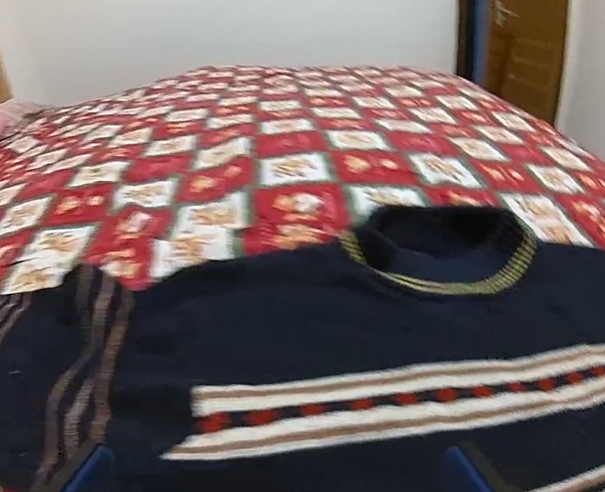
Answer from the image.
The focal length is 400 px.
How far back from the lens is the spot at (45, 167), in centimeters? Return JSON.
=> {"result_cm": 62.3}
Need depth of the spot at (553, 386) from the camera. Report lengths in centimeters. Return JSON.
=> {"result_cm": 20.0}
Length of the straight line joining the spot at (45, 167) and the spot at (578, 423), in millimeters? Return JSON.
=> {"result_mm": 825}
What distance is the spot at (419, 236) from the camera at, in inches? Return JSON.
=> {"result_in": 12.3}
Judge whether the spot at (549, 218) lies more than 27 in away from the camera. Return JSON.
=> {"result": false}
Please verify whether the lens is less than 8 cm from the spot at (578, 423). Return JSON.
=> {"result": false}
